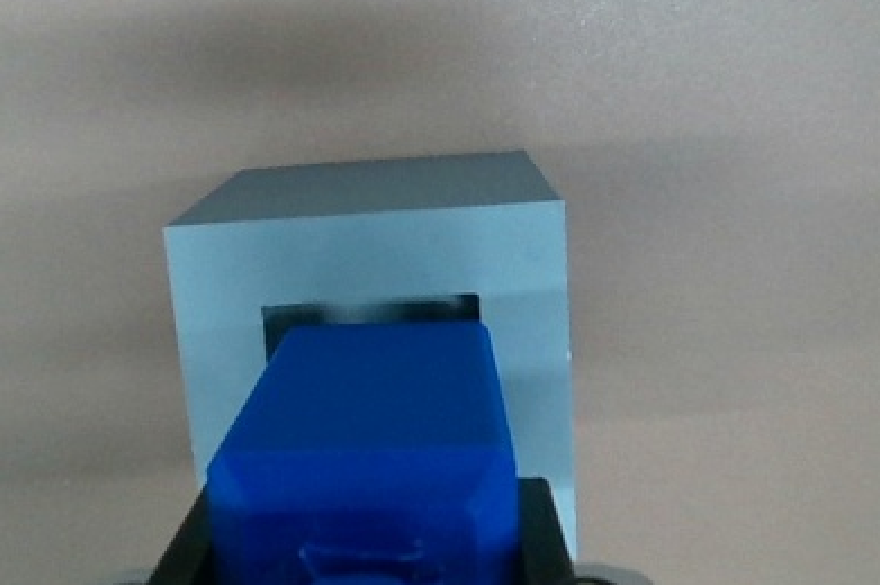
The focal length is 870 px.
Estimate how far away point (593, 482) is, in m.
0.294
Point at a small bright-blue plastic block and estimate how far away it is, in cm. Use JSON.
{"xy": [361, 475], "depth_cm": 13.0}
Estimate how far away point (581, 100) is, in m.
0.268
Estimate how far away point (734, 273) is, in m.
0.279
